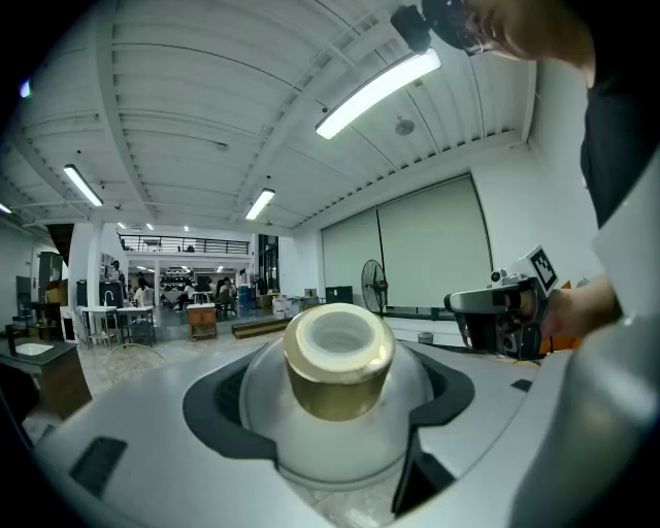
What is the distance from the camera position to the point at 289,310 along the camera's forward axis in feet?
14.563

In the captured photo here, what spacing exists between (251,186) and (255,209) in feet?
1.627

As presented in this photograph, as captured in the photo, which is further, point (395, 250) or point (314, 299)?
point (314, 299)

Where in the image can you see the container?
(337, 392)

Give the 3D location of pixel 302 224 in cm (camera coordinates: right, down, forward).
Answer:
(-83.4, -117.5, 455.0)

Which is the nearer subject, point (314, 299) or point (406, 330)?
point (406, 330)

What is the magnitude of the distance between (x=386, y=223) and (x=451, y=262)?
138.8 cm

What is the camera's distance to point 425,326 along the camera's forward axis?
2210 millimetres

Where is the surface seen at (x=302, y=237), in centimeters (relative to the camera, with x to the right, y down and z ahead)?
(-84.6, -78.2, 465.4)

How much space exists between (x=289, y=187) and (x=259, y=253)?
4.929 meters

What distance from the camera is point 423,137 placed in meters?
1.561

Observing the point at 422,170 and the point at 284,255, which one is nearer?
the point at 422,170

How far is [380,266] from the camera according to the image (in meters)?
2.023

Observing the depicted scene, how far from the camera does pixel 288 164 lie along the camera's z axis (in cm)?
207.8

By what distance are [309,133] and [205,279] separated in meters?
4.958

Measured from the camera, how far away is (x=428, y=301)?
2.351 m

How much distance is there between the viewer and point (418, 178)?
2.131m

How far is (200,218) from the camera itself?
321.2 cm
